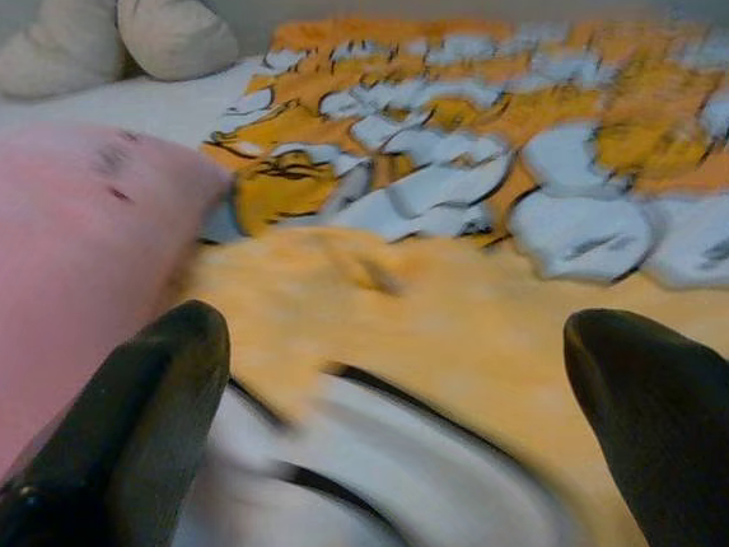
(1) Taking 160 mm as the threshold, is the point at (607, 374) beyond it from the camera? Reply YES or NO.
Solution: NO.
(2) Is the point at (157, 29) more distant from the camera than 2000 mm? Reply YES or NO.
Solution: NO.
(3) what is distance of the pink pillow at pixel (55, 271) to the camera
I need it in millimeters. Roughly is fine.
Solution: 212
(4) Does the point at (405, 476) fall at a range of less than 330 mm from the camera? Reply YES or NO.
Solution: YES.
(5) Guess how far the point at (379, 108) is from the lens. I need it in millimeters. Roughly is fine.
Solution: 676
